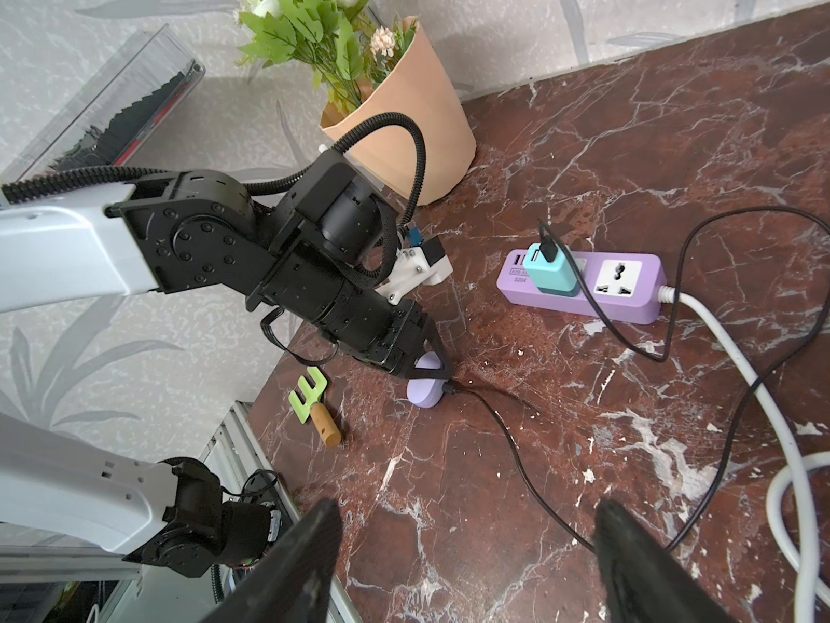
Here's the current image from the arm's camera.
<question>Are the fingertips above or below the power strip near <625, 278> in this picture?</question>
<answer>In the picture, the fingertips are below the power strip near <625, 278>.</answer>
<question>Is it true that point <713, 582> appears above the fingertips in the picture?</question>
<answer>No.</answer>
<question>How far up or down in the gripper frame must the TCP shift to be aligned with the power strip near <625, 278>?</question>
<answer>The gripper should go 2.3cm down.</answer>
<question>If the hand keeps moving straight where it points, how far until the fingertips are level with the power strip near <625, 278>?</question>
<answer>22.6cm.</answer>
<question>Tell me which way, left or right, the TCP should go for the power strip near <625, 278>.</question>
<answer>Right, that's it.</answer>
